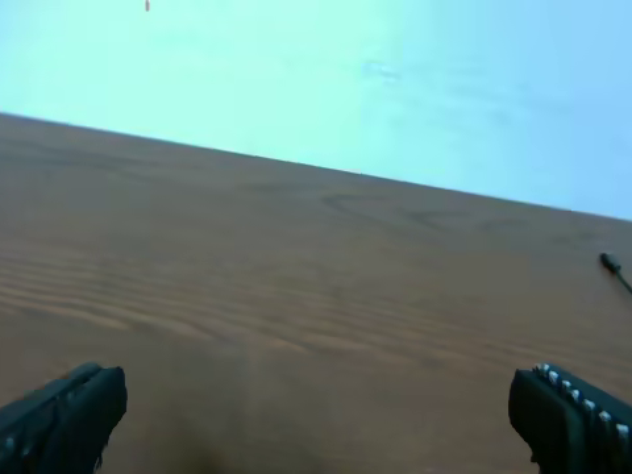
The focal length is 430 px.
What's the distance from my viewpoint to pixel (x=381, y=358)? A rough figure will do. 32 centimeters.
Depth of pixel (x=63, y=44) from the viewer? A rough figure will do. 53 centimeters.
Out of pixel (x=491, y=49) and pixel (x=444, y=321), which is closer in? Pixel (x=444, y=321).
